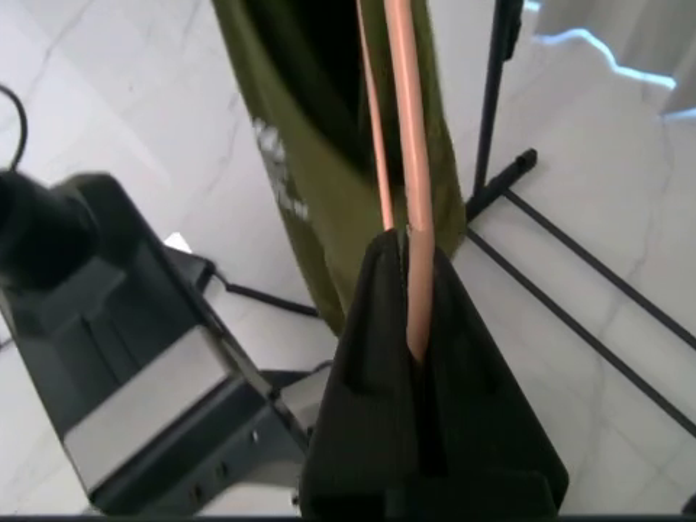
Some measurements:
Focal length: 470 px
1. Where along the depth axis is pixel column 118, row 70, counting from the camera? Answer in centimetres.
I'd say 149.2 centimetres.
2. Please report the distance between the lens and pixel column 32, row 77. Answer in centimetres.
155.3 centimetres or so.
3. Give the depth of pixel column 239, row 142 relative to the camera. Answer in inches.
51.3 inches or so.
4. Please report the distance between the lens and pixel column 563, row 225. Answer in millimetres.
It's about 1086 millimetres away.
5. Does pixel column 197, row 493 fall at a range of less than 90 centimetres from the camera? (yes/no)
yes
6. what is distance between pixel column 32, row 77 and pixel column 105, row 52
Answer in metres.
It's about 0.257 metres.
